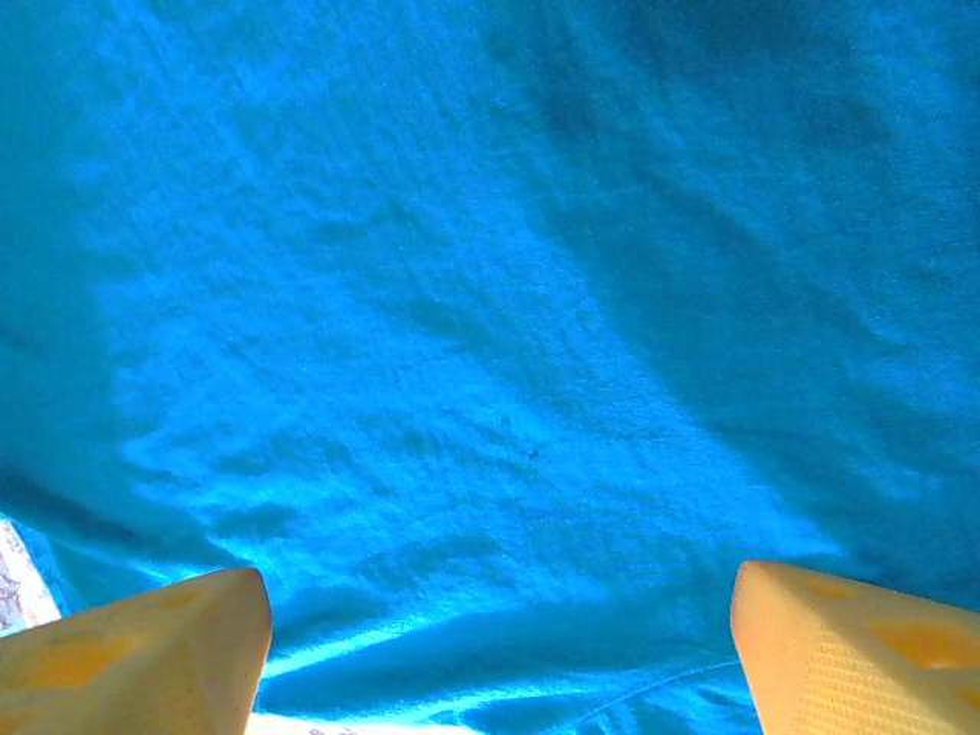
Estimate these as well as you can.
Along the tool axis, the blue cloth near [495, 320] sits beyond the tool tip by 0.102 meters.
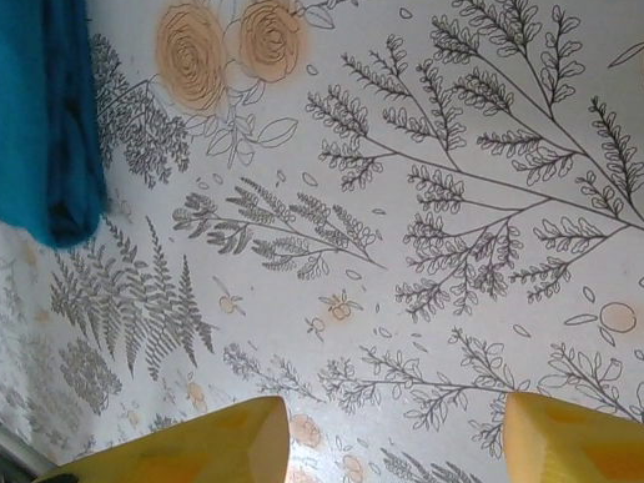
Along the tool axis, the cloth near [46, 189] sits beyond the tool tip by 0.148 meters.
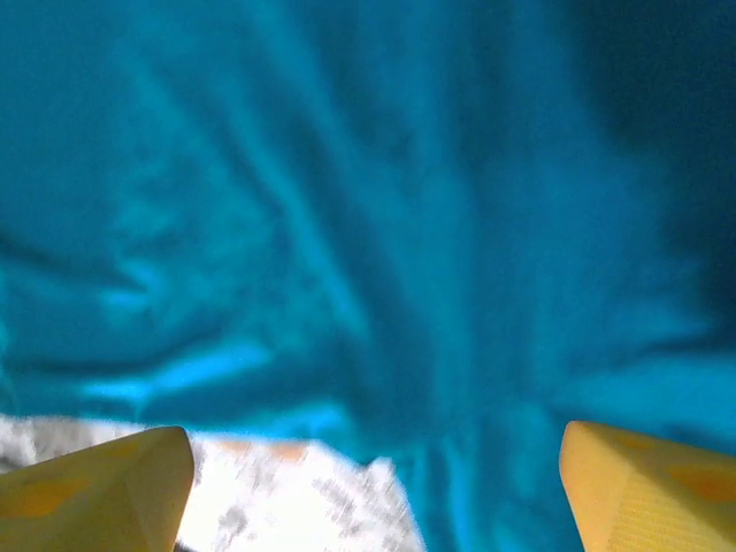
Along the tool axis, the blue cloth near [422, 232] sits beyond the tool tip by 0.081 meters.
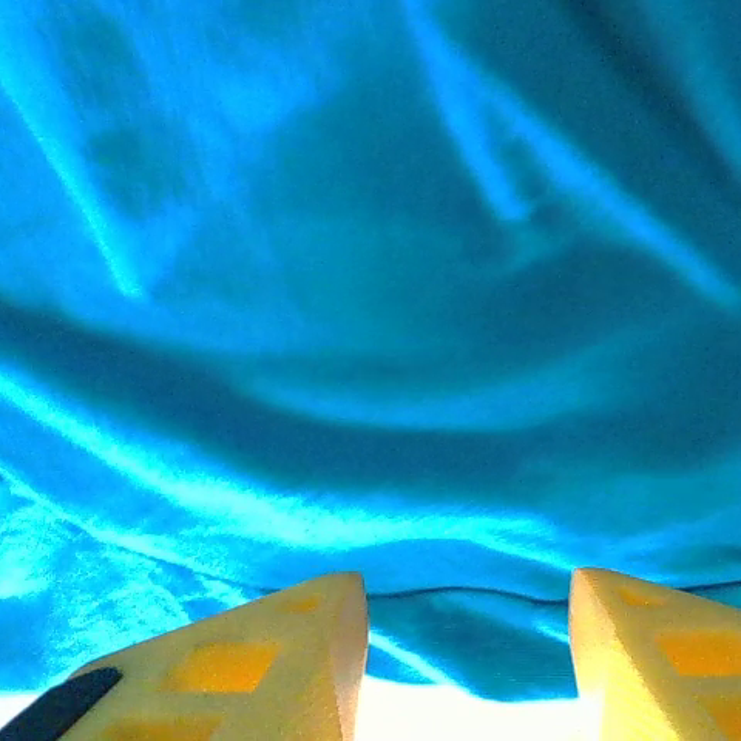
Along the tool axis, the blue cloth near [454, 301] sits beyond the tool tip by 0.041 meters.
